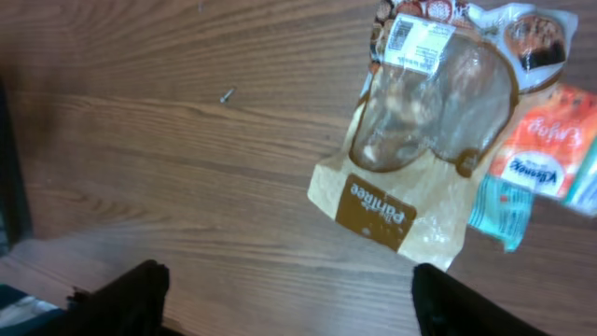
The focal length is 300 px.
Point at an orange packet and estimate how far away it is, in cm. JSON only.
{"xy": [537, 161], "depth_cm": 21.7}
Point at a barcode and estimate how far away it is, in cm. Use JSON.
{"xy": [405, 26], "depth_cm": 24.6}
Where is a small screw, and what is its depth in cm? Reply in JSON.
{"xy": [230, 91], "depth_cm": 35.2}
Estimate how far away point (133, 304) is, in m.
0.074
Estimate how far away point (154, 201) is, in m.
0.438
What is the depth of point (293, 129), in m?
0.334
